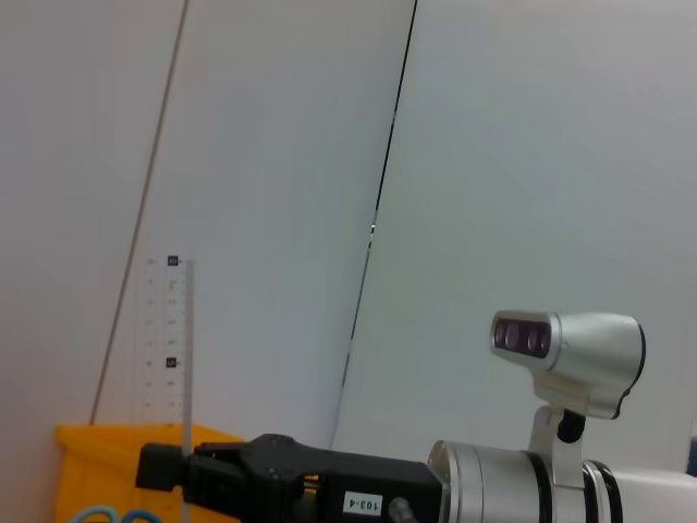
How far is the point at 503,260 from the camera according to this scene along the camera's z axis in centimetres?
80.3

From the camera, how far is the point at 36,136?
440mm

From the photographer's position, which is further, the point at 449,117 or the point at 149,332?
the point at 449,117

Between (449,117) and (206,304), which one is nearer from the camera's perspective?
(206,304)

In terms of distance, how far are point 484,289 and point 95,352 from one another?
1.546 feet

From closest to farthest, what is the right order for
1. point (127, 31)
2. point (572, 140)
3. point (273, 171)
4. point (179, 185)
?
1. point (127, 31)
2. point (179, 185)
3. point (273, 171)
4. point (572, 140)

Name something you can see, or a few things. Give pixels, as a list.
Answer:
- clear ruler [179, 360]

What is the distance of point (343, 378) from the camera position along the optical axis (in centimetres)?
87.6

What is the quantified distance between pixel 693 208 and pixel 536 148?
183mm

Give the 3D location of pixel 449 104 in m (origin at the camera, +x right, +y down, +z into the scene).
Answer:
(0.140, -0.207, 0.860)

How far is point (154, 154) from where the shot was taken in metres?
0.533

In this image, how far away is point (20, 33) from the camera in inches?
16.55

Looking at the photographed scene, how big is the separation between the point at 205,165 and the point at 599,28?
1.668ft

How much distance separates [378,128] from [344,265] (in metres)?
0.185

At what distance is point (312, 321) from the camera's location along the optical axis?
78.5 cm

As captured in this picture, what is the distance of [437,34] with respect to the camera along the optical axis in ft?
2.888

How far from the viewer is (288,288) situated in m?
0.729

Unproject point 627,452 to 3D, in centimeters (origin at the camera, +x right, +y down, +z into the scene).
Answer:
(30.6, 20.2, 71.5)
